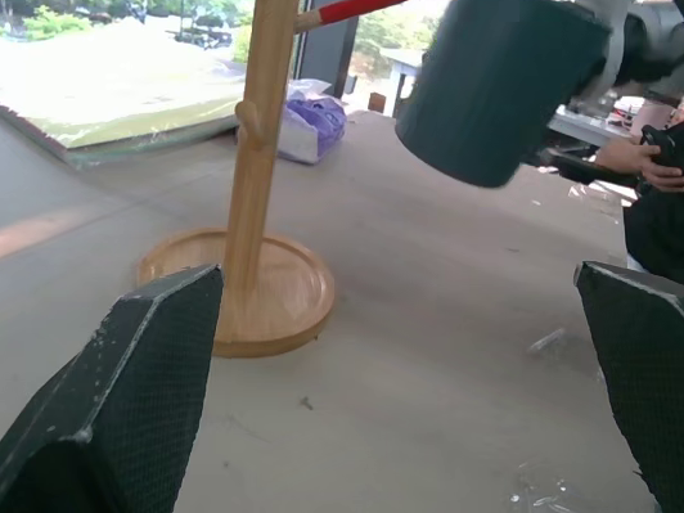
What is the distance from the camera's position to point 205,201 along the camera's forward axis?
43.1cm

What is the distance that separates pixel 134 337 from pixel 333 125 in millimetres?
529

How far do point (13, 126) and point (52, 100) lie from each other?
4.8 cm

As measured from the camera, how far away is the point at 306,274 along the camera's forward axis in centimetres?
34.3

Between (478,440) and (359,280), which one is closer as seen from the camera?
(478,440)

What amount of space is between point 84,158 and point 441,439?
37.4 centimetres

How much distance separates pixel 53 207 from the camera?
0.373 metres

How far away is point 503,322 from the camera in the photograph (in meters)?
0.358

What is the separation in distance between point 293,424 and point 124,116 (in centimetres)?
38.1

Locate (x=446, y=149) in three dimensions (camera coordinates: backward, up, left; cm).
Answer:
(-30.9, 6.6, -6.4)

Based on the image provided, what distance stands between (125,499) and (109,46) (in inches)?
29.27

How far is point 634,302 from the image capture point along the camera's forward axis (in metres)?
0.081

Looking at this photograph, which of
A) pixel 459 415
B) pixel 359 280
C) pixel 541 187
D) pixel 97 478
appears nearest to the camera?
pixel 97 478

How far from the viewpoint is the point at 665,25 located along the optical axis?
1.002ft

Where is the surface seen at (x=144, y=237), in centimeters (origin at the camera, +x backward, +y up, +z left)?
(-36.4, 1.4, 14.1)

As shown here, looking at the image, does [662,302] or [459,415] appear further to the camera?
[459,415]

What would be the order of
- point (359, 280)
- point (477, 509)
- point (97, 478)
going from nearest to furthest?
point (97, 478), point (477, 509), point (359, 280)

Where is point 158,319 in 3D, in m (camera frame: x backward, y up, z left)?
(-0.072, -0.009, 0.026)

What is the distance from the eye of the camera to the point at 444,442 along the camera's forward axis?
0.832ft

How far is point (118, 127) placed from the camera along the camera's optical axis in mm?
473

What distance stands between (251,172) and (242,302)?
0.079 m

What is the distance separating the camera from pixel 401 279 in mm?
383
